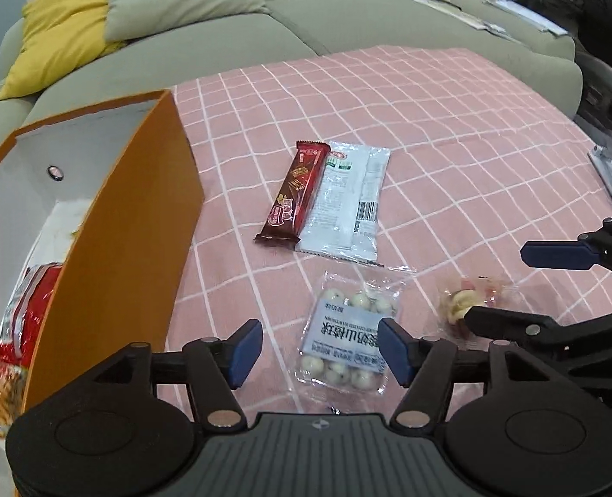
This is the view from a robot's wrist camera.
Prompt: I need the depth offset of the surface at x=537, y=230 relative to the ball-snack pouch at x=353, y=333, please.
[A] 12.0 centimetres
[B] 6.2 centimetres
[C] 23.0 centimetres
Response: [B]

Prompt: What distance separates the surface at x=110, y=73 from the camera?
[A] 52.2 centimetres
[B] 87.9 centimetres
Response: [A]

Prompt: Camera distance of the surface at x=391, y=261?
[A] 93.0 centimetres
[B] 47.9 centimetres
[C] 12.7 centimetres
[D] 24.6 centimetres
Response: [D]

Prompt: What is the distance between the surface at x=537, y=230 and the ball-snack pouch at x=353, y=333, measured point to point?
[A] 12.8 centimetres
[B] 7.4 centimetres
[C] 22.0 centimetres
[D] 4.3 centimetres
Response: [C]

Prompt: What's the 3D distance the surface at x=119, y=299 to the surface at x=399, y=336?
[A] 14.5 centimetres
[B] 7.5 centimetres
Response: [A]

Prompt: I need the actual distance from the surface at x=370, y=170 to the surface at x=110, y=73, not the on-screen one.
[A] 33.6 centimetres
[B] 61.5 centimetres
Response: [B]

